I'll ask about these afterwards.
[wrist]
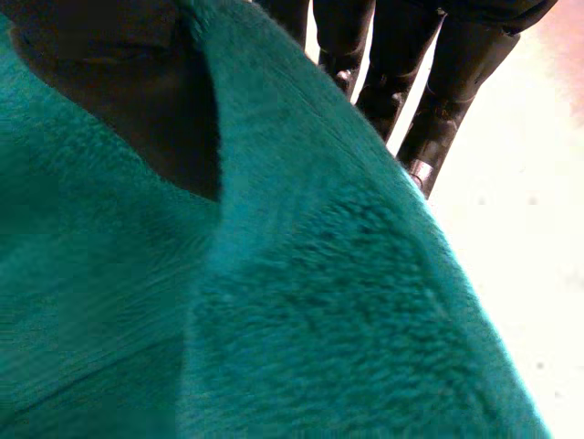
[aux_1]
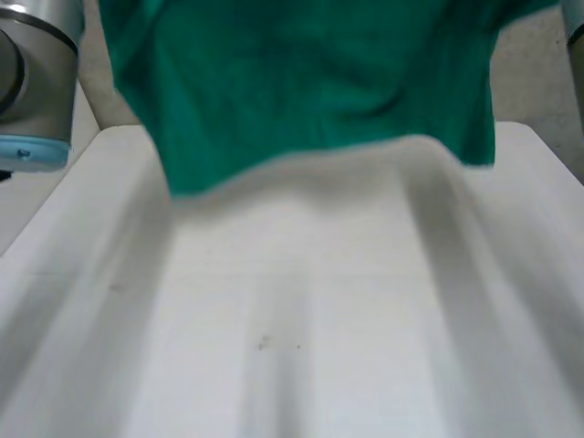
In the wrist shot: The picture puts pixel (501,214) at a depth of 927 mm.
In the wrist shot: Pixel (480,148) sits 961 mm from the camera.
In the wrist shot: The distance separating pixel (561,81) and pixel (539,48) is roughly 108 mm.
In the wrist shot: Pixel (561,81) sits 938 mm from the camera.
